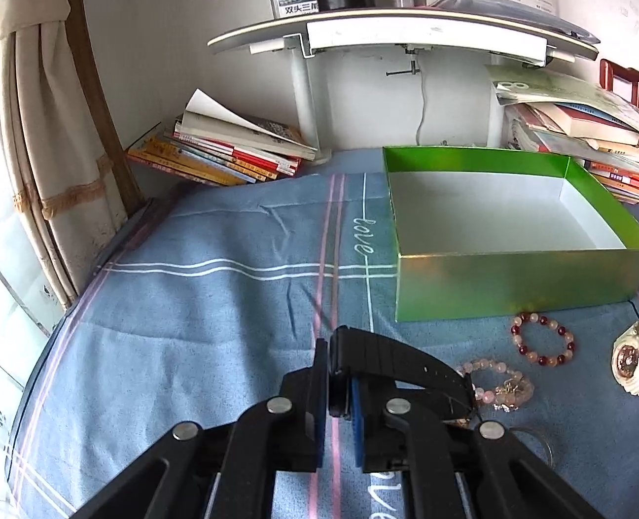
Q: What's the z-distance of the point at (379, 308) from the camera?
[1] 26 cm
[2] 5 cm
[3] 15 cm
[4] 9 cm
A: 1
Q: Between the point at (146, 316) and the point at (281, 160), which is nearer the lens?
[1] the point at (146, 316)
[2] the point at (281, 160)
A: 1
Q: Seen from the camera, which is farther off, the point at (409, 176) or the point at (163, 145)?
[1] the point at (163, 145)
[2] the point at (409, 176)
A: 1
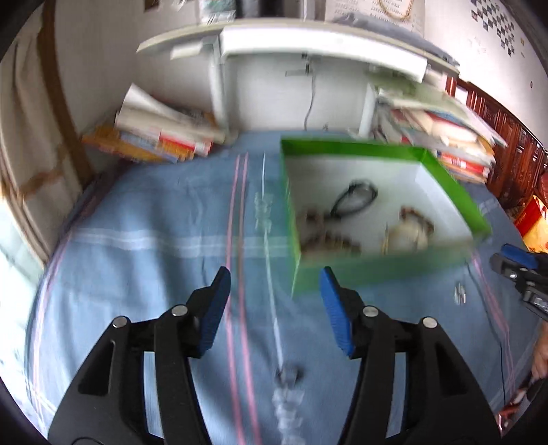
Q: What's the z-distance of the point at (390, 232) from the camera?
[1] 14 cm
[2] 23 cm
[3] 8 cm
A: 2
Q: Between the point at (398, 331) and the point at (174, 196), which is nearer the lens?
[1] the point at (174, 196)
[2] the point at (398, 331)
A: 2
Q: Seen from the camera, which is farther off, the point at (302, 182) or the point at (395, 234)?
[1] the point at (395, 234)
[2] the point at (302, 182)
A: 2
